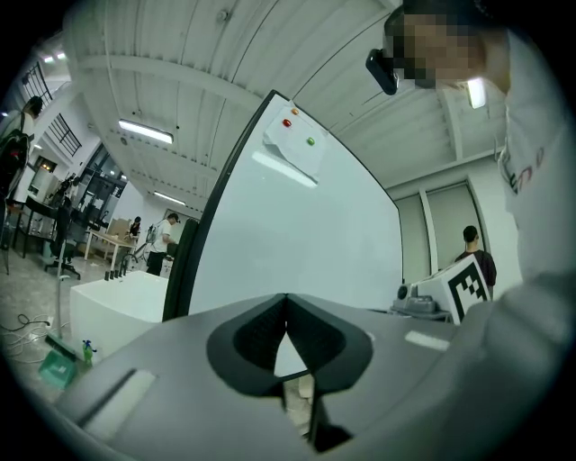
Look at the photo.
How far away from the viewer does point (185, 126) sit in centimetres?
Roughly 147 cm.

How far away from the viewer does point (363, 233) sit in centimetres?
Roughly 49 cm.

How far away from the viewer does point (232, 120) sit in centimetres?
Roughly 143 cm.

